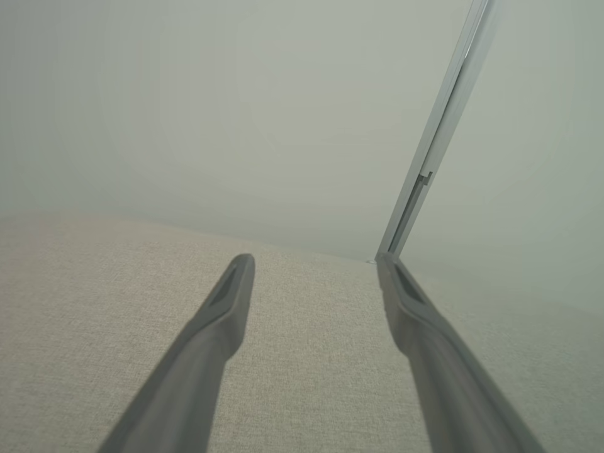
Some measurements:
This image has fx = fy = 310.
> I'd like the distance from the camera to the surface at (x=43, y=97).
~61.6 cm.
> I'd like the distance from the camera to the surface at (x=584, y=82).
~66.0 cm.
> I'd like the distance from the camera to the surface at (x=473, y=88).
~67.6 cm.
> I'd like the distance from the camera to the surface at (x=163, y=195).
~71.5 cm.
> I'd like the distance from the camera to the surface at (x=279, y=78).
~63.5 cm.
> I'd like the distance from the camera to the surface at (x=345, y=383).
~26.0 cm.
